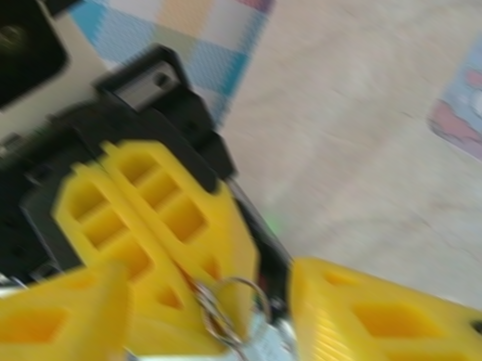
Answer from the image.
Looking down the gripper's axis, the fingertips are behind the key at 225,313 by 5 mm.
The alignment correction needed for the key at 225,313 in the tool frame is 4 mm to the right and 17 mm down.
